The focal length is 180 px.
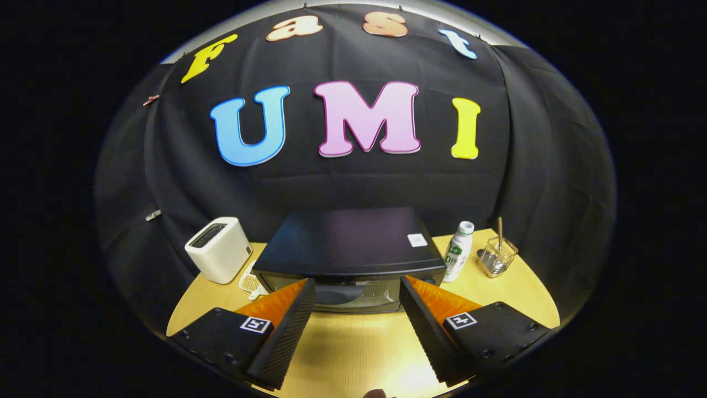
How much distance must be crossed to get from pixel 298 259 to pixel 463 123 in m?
0.845

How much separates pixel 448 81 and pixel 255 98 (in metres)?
0.813

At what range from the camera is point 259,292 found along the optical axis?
381 millimetres

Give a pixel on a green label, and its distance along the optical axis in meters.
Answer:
(458, 251), 0.336 meters

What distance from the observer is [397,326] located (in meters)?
0.298

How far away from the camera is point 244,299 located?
354mm

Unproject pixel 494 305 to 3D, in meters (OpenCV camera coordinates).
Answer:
(0.077, 0.065, 0.065)

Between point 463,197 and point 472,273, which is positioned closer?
point 472,273

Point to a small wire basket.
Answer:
[497, 257]

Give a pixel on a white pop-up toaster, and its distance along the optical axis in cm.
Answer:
(220, 257), 38.6 cm

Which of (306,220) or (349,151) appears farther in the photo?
(349,151)

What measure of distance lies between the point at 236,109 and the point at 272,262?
69.0 centimetres

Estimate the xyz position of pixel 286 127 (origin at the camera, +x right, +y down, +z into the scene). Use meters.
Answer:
(-0.265, -0.332, 0.575)

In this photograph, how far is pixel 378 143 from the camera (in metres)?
0.640

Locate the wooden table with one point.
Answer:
(353, 347)

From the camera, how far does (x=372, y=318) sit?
32.5cm

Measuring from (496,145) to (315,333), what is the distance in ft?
3.681

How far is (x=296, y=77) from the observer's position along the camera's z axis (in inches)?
19.10

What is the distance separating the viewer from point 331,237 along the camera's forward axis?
1.110 ft

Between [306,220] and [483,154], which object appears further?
[483,154]

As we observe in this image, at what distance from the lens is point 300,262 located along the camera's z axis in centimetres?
27.4

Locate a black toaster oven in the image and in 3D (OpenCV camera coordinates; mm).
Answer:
(351, 243), at (-13, 77, 320)
